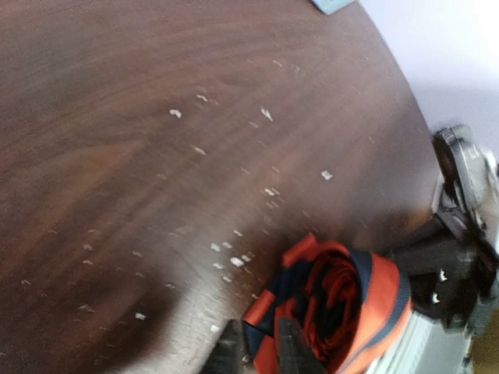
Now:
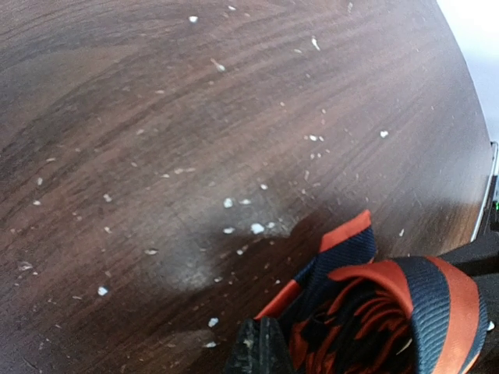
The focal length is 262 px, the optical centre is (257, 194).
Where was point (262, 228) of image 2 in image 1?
[238, 260]
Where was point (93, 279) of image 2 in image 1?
[132, 308]
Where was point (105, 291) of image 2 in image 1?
[140, 315]
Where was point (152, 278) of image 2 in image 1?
[171, 302]
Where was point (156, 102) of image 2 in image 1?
[159, 183]
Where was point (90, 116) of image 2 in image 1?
[115, 197]
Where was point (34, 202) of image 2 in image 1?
[84, 261]
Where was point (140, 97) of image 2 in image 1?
[148, 181]
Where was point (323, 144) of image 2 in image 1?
[278, 196]
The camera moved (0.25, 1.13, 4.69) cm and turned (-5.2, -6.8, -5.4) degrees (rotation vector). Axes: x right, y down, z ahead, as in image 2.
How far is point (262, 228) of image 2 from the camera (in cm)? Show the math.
In image 1: (238, 260)
Lens distortion: small
Corrected for the turn = (238, 260) rotated by (5.2, 6.8, 5.4) degrees = (264, 234)
Shift in y = 234 - 228 = 6 px, too small to triangulate
Depth by eye ≈ 10.2 cm
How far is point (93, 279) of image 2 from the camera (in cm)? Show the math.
In image 1: (132, 308)
Lens distortion: too large to triangulate
Depth by eye ≈ 7.1 cm
